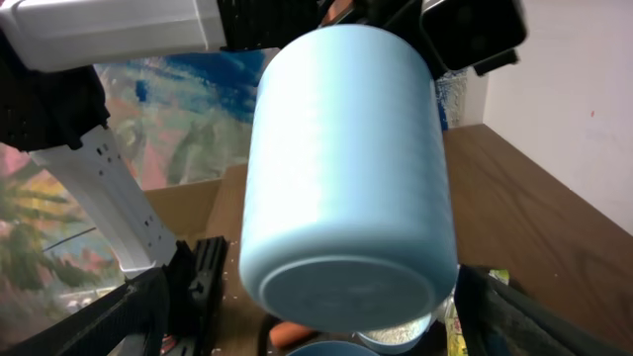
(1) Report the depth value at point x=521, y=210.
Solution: 25.1 inches
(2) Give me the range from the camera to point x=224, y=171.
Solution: 41.1 inches
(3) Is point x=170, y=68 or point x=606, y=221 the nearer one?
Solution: point x=606, y=221
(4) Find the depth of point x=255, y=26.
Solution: 9.2 inches
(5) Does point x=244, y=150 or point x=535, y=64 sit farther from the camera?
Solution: point x=244, y=150
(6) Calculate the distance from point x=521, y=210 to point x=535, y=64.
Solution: 13.2 inches
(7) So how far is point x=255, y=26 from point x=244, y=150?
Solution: 31.2 inches
